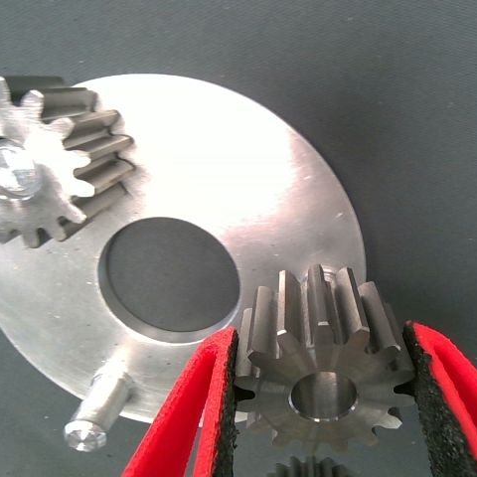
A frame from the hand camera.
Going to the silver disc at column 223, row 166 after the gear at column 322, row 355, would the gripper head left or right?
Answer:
left
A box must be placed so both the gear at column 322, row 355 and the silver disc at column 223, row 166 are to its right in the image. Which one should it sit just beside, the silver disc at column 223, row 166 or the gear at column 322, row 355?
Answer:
the silver disc
